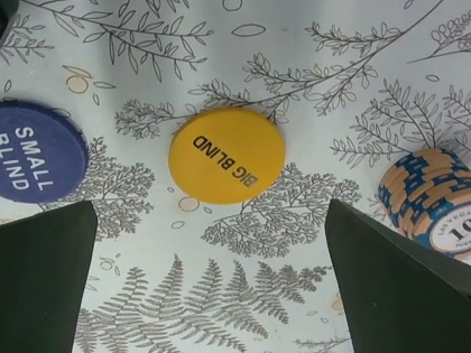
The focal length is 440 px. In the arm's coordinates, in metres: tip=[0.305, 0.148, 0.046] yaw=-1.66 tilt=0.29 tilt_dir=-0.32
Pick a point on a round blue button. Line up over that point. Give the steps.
Round blue button: at (24, 152)
Spot straight below the gripper: (203, 154)
Error right in the image ≈ -0.071 m
Error up in the image ≈ 0.005 m
Image right, in the arm's axes = (cos(yaw), sin(yaw)) = (cos(-1.66), sin(-1.66)) = (-0.089, -0.996)
Image up, in the arm's axes = (-sin(yaw), cos(yaw)) = (0.996, -0.089)
Move = error right × image right + error up × image up = -0.071 × (-0.089, -0.996) + 0.005 × (0.996, -0.089) = (0.011, 0.070) m
New position = tip + move = (0.305, 0.148) + (0.011, 0.070) = (0.316, 0.218) m
Distance to move = √(0.011² + 0.070²) = 0.071 m
Lined up to begin with (within 0.02 m)? 0.071 ≥ 0.02, so no
